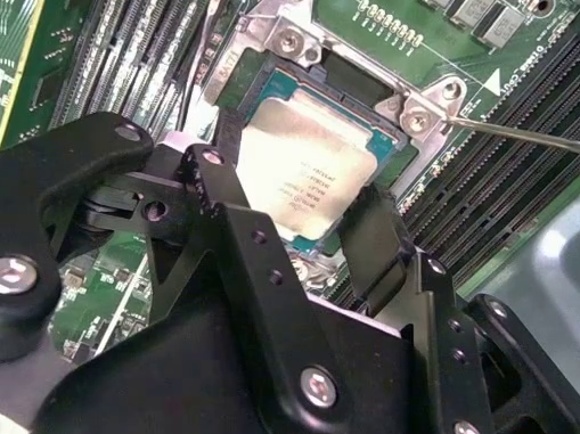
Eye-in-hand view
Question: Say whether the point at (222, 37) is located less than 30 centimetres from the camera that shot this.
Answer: yep

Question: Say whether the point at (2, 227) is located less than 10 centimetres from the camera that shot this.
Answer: yep

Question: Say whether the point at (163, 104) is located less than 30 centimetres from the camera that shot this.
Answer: yep

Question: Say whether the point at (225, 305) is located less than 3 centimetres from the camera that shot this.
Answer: nope

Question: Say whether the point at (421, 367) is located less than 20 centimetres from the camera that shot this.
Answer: yep

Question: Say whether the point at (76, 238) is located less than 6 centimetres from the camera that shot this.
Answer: nope

